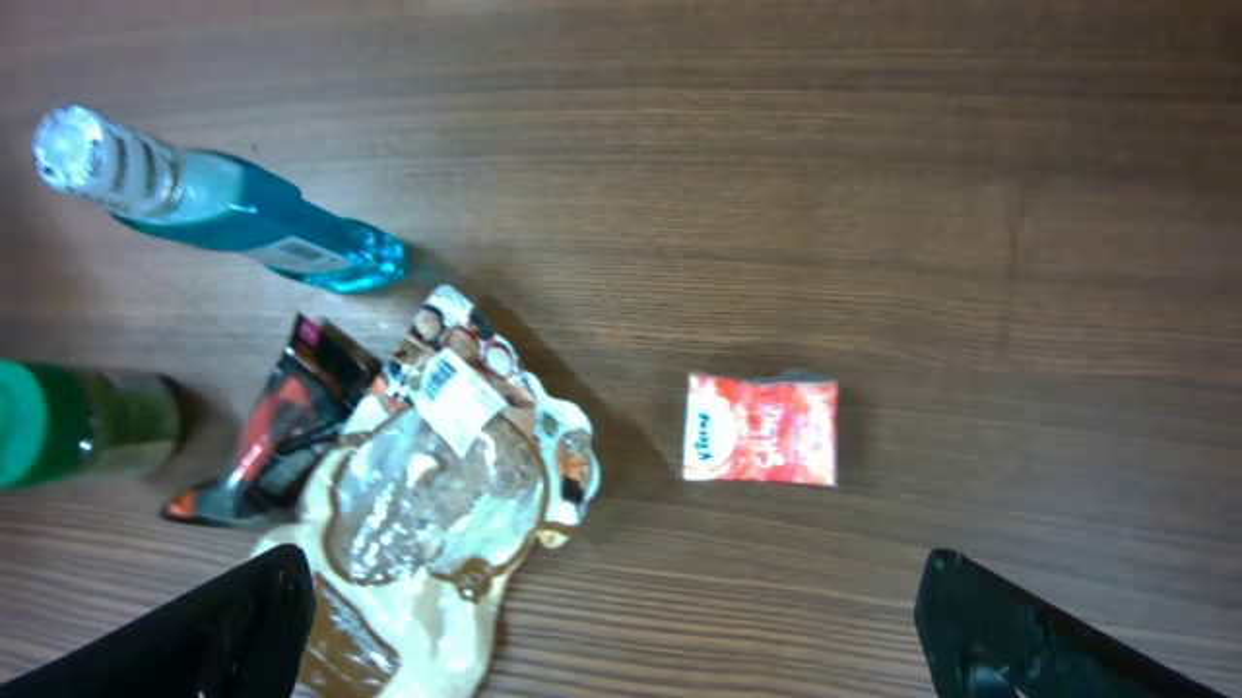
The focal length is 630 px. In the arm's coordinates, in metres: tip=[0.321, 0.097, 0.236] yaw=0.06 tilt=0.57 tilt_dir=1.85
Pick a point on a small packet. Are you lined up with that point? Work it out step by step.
Small packet: pixel (761, 423)
Where the gripper would land: (680, 469)
Error right in the picture ~ 0.041 m
Error up in the picture ~ 0.025 m
Picture right, in the arm's axes = (cos(yaw), sin(yaw)) = (cos(0.06), sin(0.06)) = (0.998, 0.060)
Picture up, in the arm's axes = (-sin(yaw), cos(yaw)) = (-0.060, 0.998)
Move = error right * picture right + error up * picture up = 0.041 * (0.998, 0.060) + 0.025 * (-0.060, 0.998) = (0.039, 0.027) m
Goal = tip + move = (0.321, 0.097) + (0.039, 0.027) = (0.360, 0.124) m
Length of the move = sqrt(0.039**2 + 0.027**2) = 0.047 m
Lined up (within 0.02 m)? 0.047 >= 0.02, so no
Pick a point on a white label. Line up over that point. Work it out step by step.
White label: pixel (458, 404)
Where the gripper would land: (680, 469)
Error right in the picture ~ -0.113 m
Error up in the picture ~ 0.035 m
Picture right, in the arm's axes = (cos(yaw), sin(yaw)) = (cos(0.06), sin(0.06)) = (0.998, 0.060)
Picture up, in the arm's axes = (-sin(yaw), cos(yaw)) = (-0.060, 0.998)
Move = error right * picture right + error up * picture up = -0.113 * (0.998, 0.060) + 0.035 * (-0.060, 0.998) = (-0.115, 0.028) m
Goal = tip + move = (0.321, 0.097) + (-0.115, 0.028) = (0.206, 0.125) m
Length of the move = sqrt((-0.115)**2 + 0.028**2) = 0.118 m
Lined up before moving (within 0.02 m)? 0.118 >= 0.02, so no
